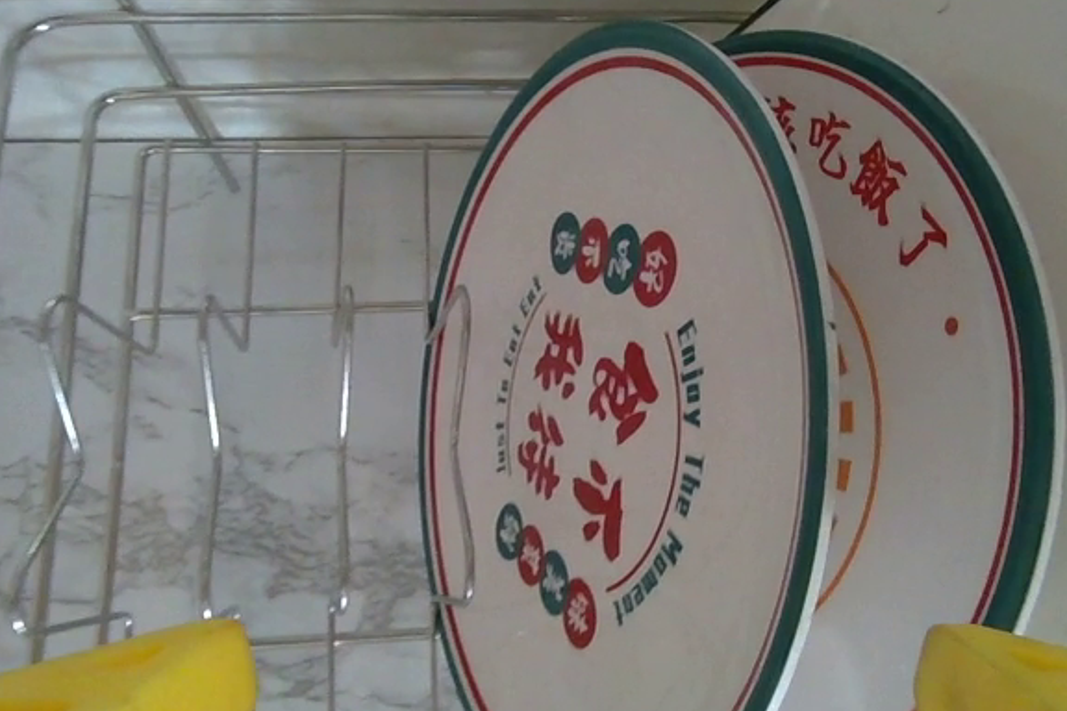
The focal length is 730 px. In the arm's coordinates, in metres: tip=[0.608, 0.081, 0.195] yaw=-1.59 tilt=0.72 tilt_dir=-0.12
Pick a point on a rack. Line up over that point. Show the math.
Rack: pixel (267, 311)
Spot straight below the gripper: (555, 627)
Error right in the image ≈ -0.105 m
Error up in the image ≈ 0.107 m
Image right, in the arm's axes = (cos(yaw), sin(yaw)) = (cos(-1.59), sin(-1.59)) = (-0.019, -1.000)
Image up, in the arm's axes = (-sin(yaw), cos(yaw)) = (1.000, -0.019)
Move = error right · image right + error up · image up = -0.105 · (-0.019, -1.000) + 0.107 · (1.000, -0.019) = (0.109, 0.103) m
Goal = tip + move = (0.608, 0.081) + (0.109, 0.103) = (0.717, 0.184) m
Length of the move = √(0.109² + 0.103²) = 0.150 m
Lined up to begin with (within 0.02 m)? 0.150 ≥ 0.02, so no
